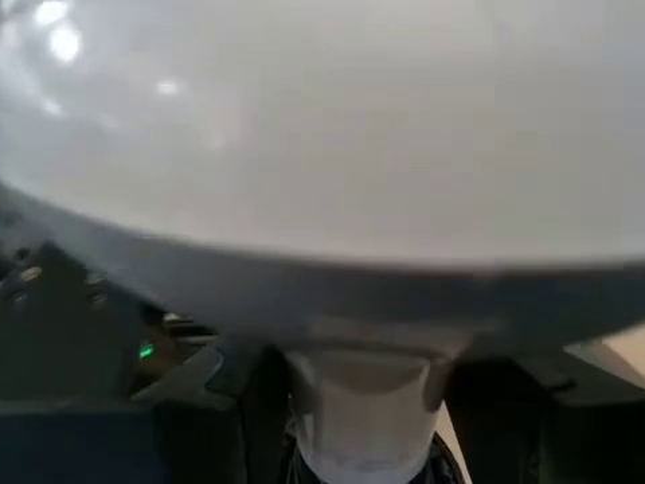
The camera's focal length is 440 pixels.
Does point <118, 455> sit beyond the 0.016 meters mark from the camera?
Yes.
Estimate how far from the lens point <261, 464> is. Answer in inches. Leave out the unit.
2.8
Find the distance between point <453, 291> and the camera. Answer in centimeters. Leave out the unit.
4.9
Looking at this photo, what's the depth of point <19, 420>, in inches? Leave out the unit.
1.3
